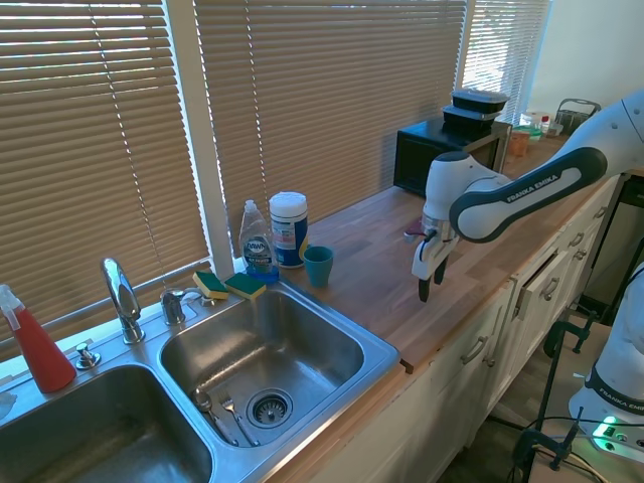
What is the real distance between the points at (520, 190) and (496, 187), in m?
0.080
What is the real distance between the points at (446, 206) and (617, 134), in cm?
30.7
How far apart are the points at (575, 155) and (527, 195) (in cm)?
8.9
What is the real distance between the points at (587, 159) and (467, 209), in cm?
19.3
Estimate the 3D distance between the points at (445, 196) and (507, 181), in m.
0.119
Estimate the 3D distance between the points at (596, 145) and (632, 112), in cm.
6.3
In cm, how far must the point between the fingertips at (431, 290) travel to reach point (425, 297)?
5.2
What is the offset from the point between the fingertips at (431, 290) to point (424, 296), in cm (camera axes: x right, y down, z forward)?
-2.8, 0.9, -4.4
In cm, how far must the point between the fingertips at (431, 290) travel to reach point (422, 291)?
6.1
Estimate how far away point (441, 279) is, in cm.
101.8
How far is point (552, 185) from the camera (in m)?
0.657
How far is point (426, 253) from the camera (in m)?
0.851
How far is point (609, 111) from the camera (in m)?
0.637
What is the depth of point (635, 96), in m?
0.610
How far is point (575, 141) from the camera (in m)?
0.651
